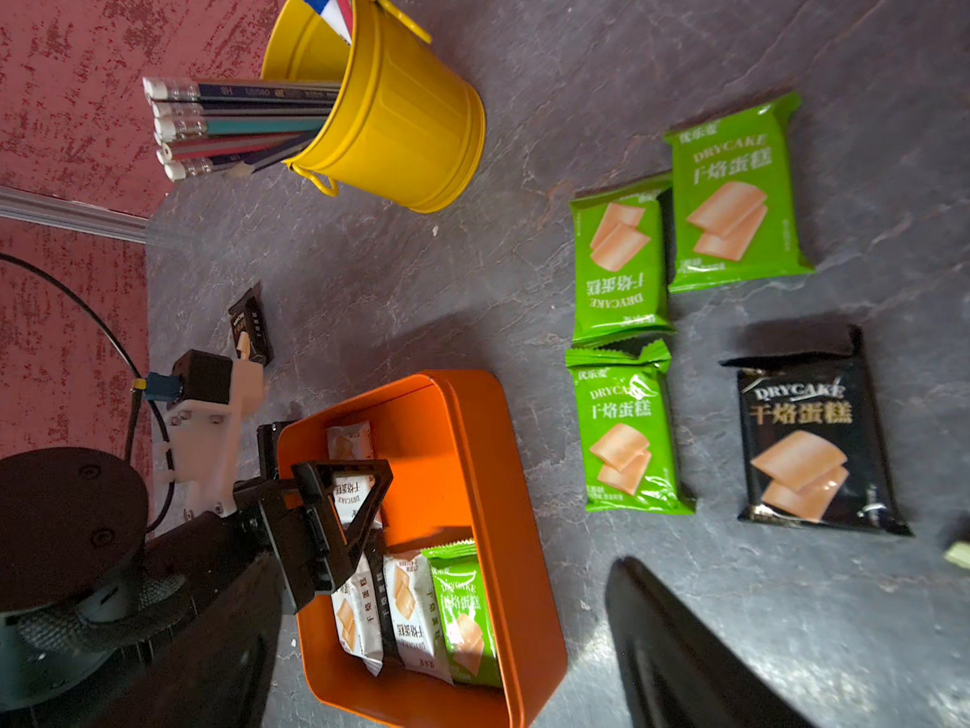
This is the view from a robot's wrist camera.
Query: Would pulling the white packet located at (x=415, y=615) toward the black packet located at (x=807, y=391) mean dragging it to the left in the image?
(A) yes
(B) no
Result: (B) no
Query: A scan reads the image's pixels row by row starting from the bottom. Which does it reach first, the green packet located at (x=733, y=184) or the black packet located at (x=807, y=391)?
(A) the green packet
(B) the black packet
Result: (B) the black packet
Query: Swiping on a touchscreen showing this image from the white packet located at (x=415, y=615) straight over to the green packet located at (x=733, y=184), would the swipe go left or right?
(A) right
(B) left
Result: (A) right
